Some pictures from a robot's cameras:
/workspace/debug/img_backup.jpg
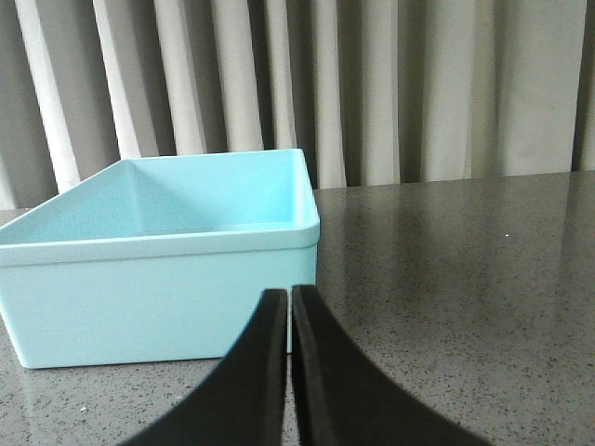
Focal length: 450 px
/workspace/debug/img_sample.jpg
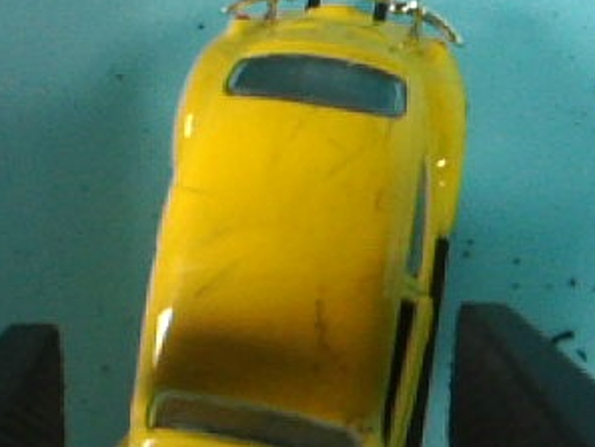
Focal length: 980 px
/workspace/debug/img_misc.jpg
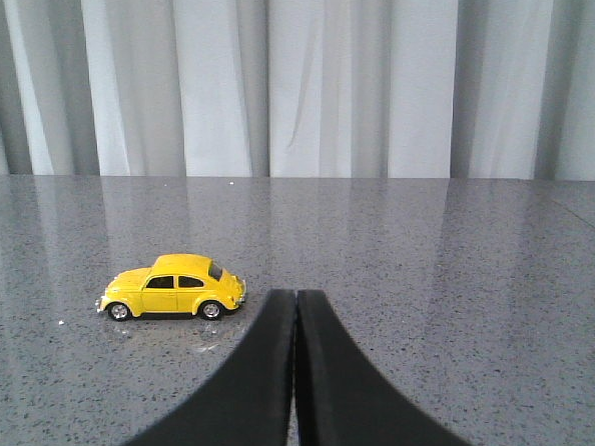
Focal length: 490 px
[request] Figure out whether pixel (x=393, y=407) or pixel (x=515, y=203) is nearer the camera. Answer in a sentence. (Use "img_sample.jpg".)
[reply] The nearer one is pixel (x=393, y=407).
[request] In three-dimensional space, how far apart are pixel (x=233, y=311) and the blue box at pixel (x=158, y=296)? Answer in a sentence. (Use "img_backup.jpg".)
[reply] I get 5.2 centimetres.
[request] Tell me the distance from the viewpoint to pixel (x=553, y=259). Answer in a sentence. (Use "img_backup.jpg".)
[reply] The camera is 46.3 centimetres from pixel (x=553, y=259).
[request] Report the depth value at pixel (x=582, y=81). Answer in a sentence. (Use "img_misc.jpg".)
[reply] I'd say 71.3 centimetres.
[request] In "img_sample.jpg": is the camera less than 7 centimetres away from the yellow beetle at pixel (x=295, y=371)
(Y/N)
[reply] N
